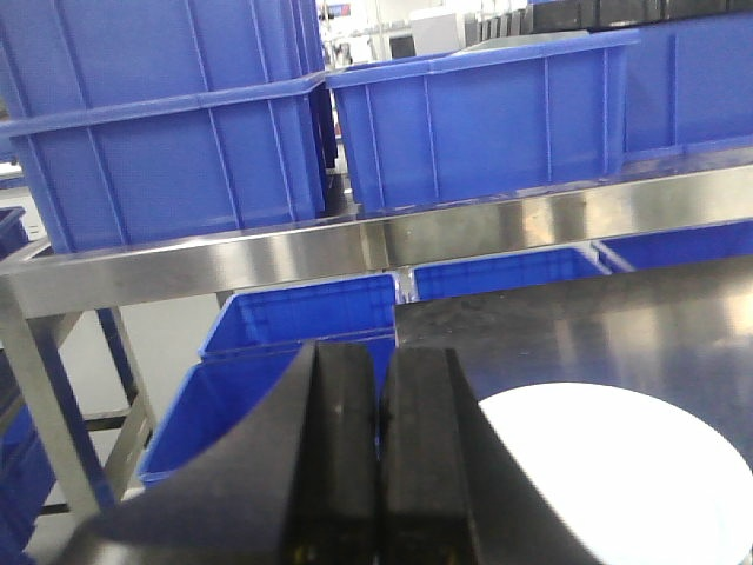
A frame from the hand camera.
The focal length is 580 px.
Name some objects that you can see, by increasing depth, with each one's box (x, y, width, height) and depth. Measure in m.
1. white plate: [480, 384, 273, 181], 0.366 m
2. metal shelf: [397, 257, 356, 208], 0.516 m
3. blue plastic bin: [0, 0, 324, 118], 0.625 m
4. metal shelf: [0, 149, 753, 369], 0.657 m
5. blue plastic bin: [0, 73, 324, 180], 0.668 m
6. blue plastic bin: [327, 31, 313, 181], 0.674 m
7. blue plastic bin: [626, 13, 127, 147], 0.762 m
8. blue plastic bin: [315, 86, 24, 82], 0.809 m
9. blue plastic bin: [139, 337, 255, 150], 1.145 m
10. blue plastic bin: [414, 248, 192, 52], 1.334 m
11. blue plastic bin: [200, 274, 197, 86], 1.439 m

